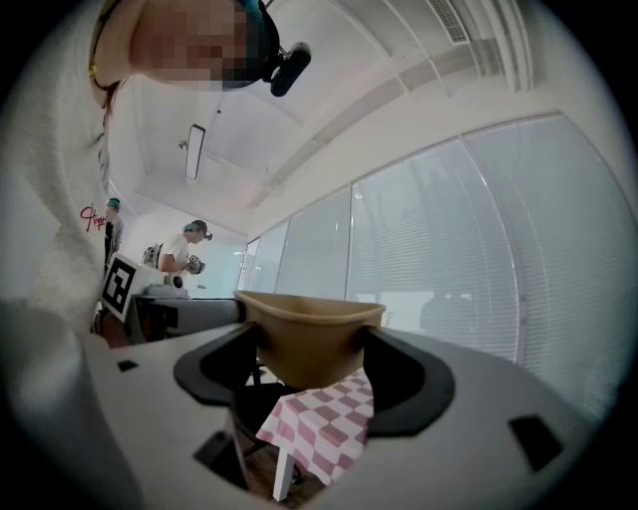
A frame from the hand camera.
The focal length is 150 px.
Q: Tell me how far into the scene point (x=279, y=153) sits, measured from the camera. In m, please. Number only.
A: 2.25
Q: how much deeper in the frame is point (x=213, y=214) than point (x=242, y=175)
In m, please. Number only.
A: 0.42
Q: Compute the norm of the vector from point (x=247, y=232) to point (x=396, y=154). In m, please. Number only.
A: 3.47
